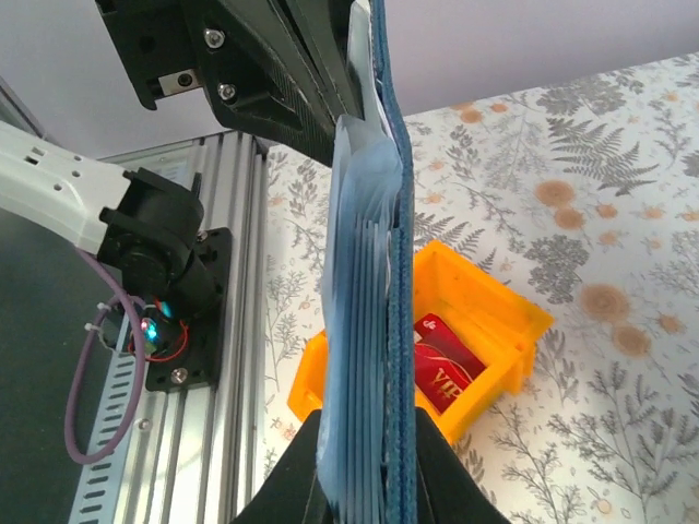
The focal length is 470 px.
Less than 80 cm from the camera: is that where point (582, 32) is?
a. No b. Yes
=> b. Yes
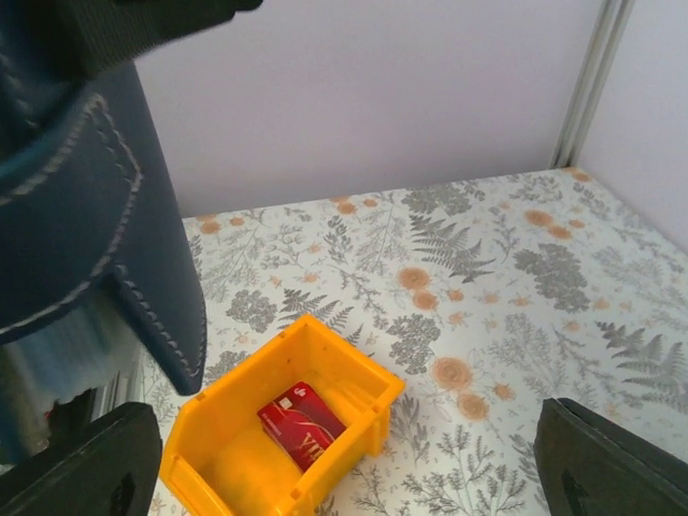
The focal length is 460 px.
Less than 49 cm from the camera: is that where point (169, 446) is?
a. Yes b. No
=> a. Yes
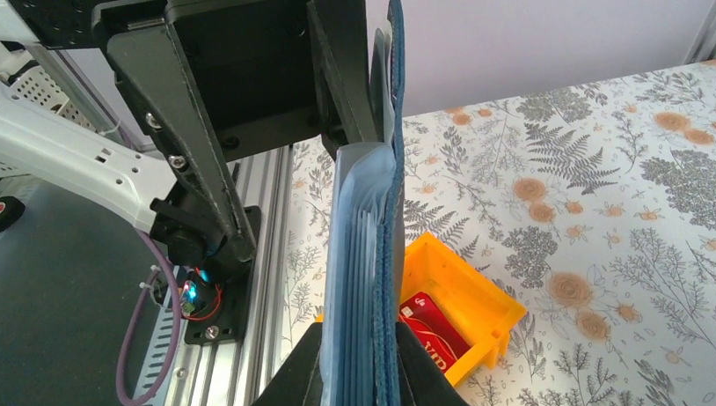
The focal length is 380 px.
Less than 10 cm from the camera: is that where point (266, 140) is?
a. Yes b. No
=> b. No
